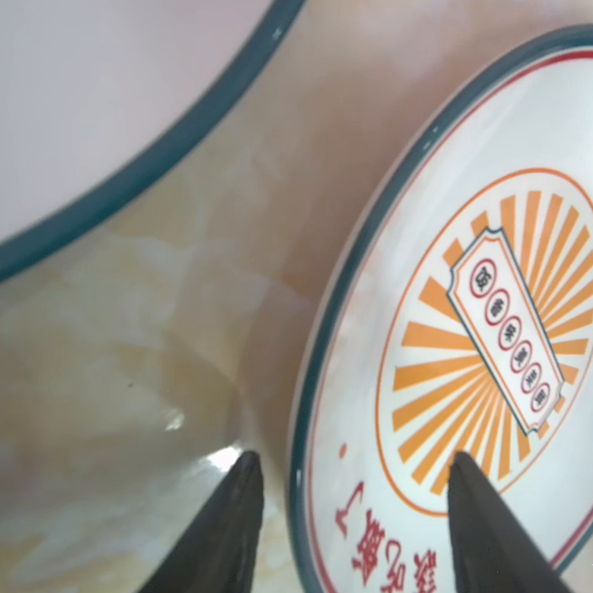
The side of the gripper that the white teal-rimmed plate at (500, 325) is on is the right.
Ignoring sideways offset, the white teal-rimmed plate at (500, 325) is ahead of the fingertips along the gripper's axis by 0.054 metres.
